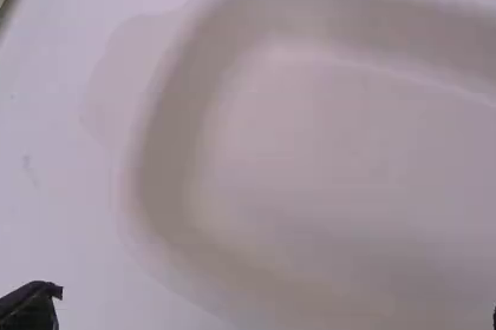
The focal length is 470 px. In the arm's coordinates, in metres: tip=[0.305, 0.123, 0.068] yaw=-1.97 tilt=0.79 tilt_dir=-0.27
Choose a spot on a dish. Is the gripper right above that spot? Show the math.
Dish: pixel (370, 167)
Spot straight below the gripper: (312, 299)
Offset right in the picture ≈ 0.026 m
Offset up in the picture ≈ 0.053 m
Picture right, in the arm's axes = (cos(yaw), sin(yaw)) = (cos(-1.97), sin(-1.97)) = (-0.389, -0.921)
Picture up, in the arm's axes = (-sin(yaw), cos(yaw)) = (0.921, -0.389)
Move = offset right × picture right + offset up × picture up = 0.026 × (-0.389, -0.921) + 0.053 × (0.921, -0.389) = (0.039, -0.045) m
Goal = tip + move = (0.305, 0.123) + (0.039, -0.045) = (0.344, 0.078) m
Length of the move = √(0.039² + (-0.045)²) = 0.060 m
Lined up (within 0.02 m)? 0.060 ≥ 0.02, so no
